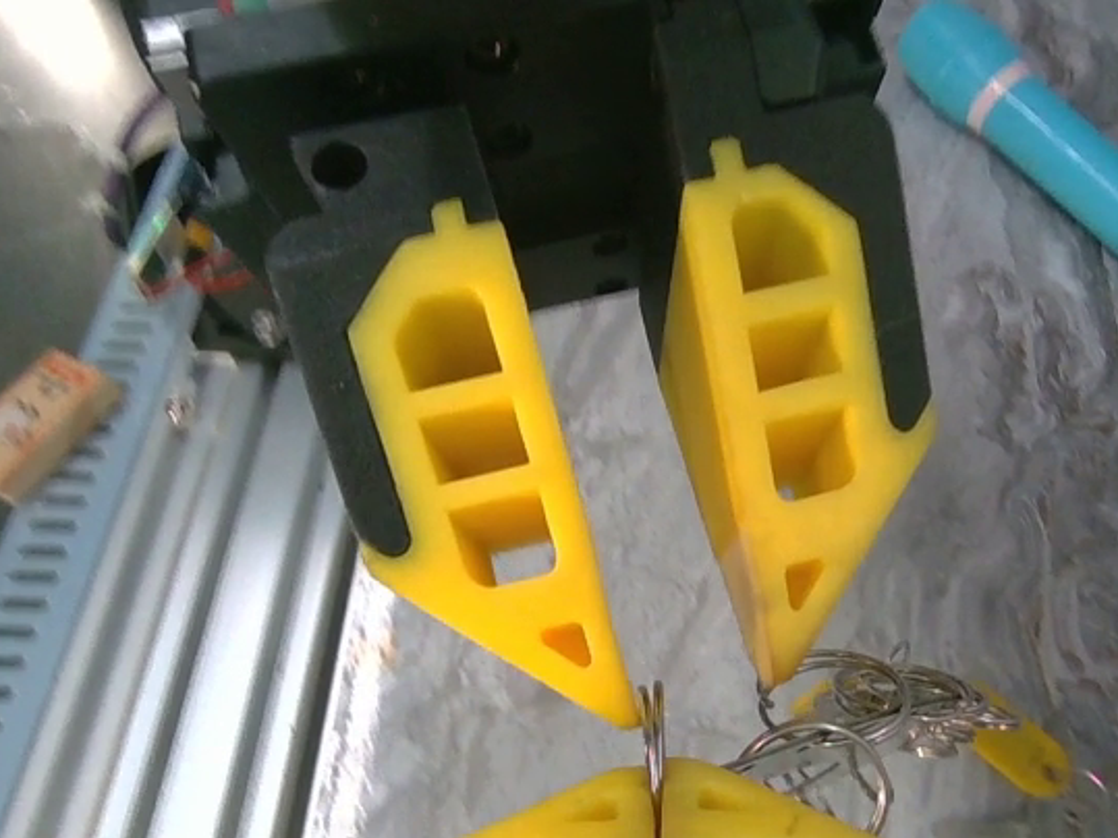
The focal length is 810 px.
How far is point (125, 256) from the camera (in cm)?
37.8
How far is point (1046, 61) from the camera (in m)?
0.471
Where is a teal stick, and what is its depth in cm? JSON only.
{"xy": [1081, 177], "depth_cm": 38.5}
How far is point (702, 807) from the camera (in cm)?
8.1
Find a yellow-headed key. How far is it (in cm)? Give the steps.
Pixel: (1019, 751)
Edges: (996, 771), (1036, 723)
Apparent size = sqrt((1036 - 996)^2 + (771 - 723)^2) = 62 px
Real size: about 2.3 cm
Depth = focal length * real size / apparent size = 810 * 2.3 / 62 = 30.0 cm
